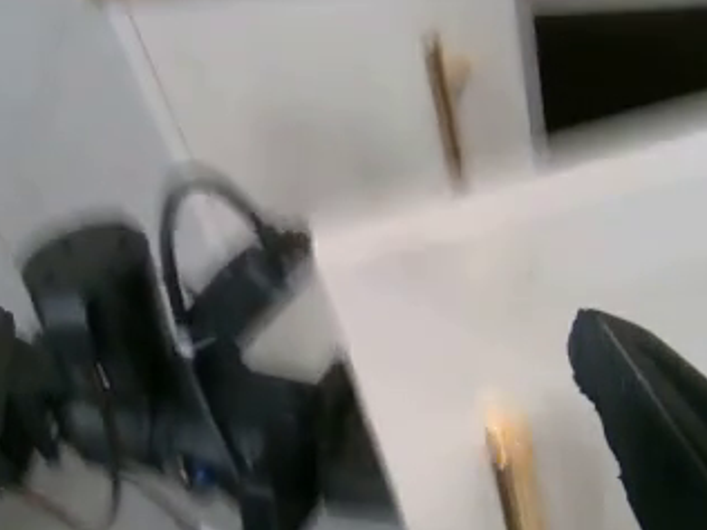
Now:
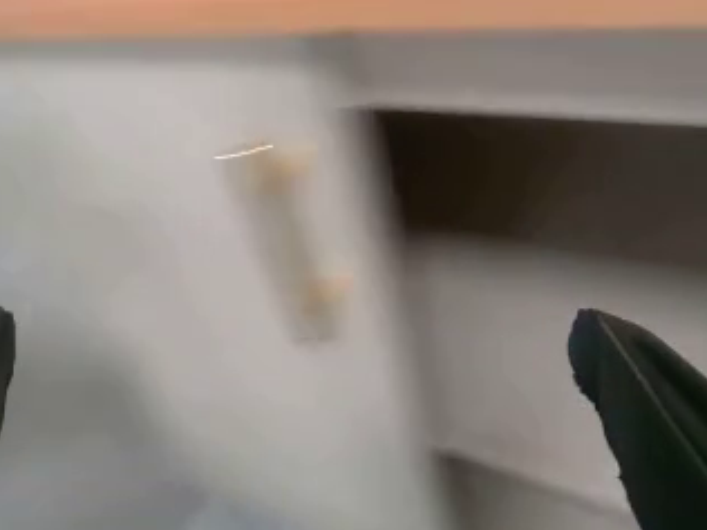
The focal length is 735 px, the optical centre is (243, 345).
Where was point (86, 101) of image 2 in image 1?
[277, 7]
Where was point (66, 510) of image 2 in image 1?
hidden
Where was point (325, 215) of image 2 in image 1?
[493, 99]
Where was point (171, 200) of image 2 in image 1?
[343, 102]
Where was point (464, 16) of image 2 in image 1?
out of view
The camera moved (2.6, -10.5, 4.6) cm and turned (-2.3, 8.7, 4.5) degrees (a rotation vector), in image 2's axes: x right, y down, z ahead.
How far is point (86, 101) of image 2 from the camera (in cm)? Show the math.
In image 1: (277, 7)
Lens distortion: small
Without the rotation = (277, 7) rotated by (2.3, -8.7, -4.5) degrees = (136, -29)
Parallax in y = -29 - 101 = -130 px
Pixels from centre = -29 - 345 = -374 px
Depth = (focal length × move down - pixels from centre × move ahead) / parallax = (735 × (-10.5) - (-374) × 4.6) / (-130) = (-7717.5 - (-1720.4)) / (-130) = -5997.1 / (-130) = 46.1 cm
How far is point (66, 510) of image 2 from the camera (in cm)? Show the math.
In image 1: hidden, so can't triangulate
Depth ≈ 88.7 cm
